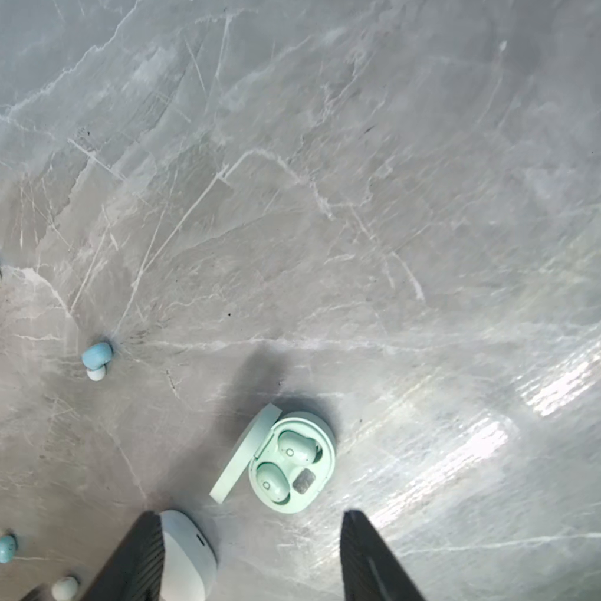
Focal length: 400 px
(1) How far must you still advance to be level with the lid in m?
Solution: 0.105 m
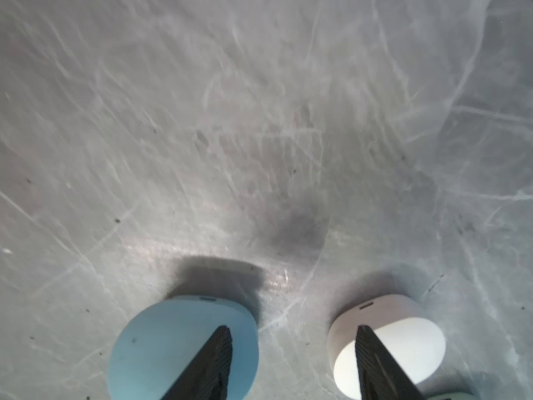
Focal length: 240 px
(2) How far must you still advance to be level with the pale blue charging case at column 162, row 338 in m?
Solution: 0.007 m
